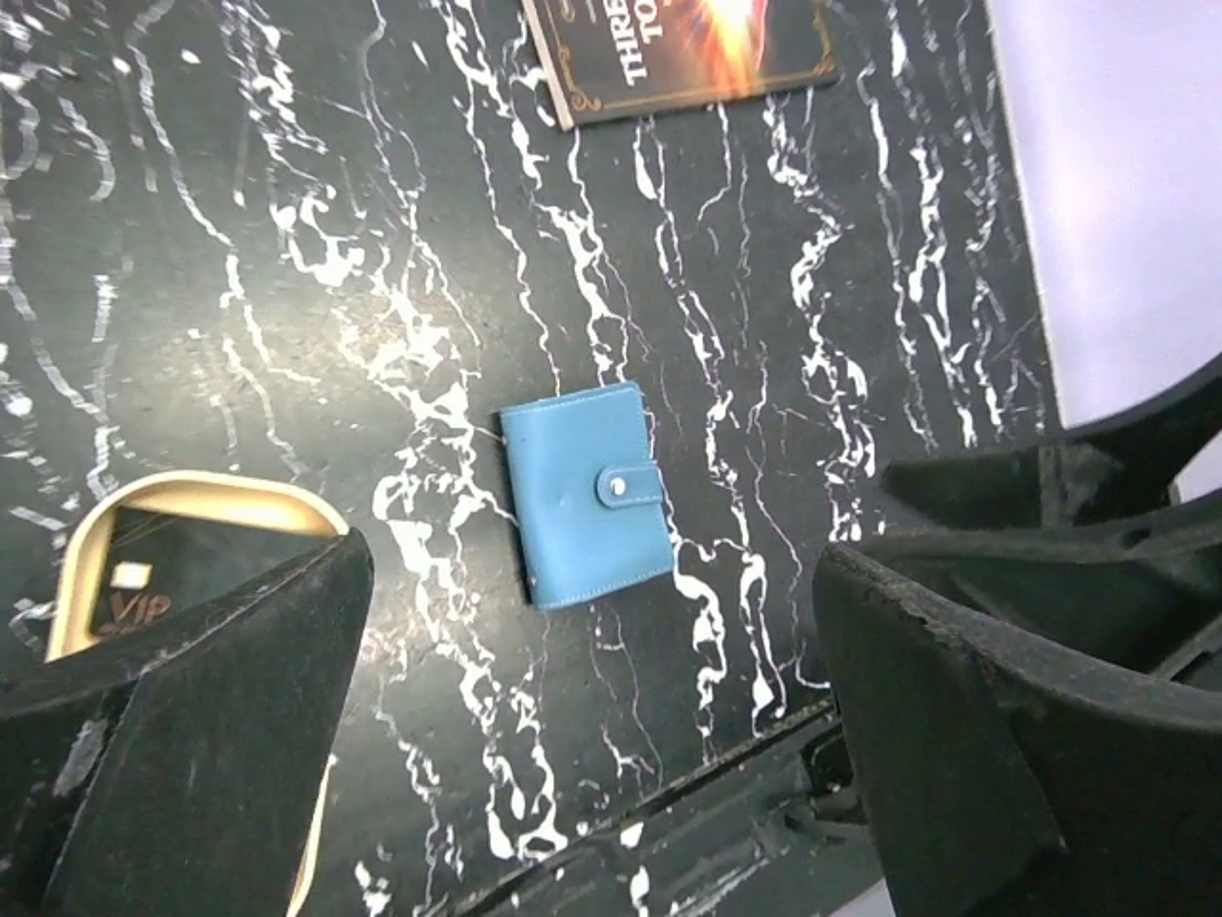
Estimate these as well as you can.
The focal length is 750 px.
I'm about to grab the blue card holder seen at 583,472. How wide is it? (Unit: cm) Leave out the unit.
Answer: 8
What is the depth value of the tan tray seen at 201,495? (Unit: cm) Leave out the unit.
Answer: 31
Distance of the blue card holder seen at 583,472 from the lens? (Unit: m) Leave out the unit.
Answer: 0.38
